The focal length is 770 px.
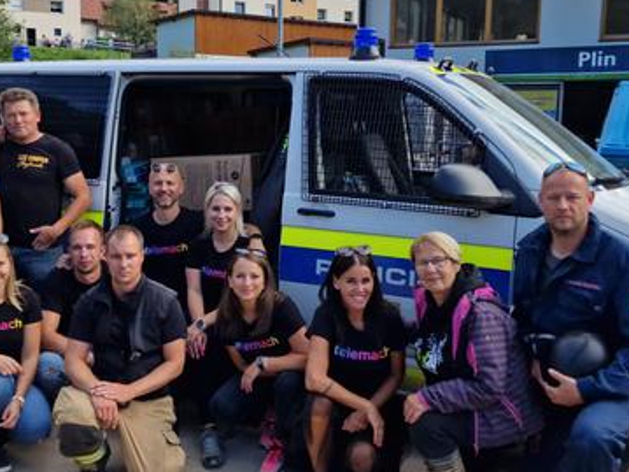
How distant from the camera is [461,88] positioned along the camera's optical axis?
12.0 feet

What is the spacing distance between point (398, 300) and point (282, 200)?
2.60ft

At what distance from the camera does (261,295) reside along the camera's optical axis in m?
3.64

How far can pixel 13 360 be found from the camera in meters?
3.53

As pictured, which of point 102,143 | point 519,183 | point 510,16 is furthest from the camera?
point 510,16

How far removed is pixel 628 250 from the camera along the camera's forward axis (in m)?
2.90

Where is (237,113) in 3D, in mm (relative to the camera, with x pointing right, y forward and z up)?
(-488, 4783, 772)

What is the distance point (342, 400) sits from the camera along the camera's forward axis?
3.29 m

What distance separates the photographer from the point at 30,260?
406cm

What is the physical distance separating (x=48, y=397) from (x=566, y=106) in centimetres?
997

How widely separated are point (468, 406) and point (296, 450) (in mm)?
869

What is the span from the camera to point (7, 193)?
13.2 ft

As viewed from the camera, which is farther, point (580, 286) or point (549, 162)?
point (549, 162)

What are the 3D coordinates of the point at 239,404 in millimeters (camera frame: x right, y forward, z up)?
(-370, 3755, -814)

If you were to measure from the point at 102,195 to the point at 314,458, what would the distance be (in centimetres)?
192

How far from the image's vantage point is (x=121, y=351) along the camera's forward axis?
3546 millimetres

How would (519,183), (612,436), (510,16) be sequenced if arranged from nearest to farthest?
(612,436) → (519,183) → (510,16)

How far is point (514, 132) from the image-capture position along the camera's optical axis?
11.7 feet

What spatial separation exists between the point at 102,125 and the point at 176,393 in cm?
154

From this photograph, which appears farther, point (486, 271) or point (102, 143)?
point (102, 143)

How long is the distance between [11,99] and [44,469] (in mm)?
1874

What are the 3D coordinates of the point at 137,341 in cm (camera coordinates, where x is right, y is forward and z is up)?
(-82, 352, -48)
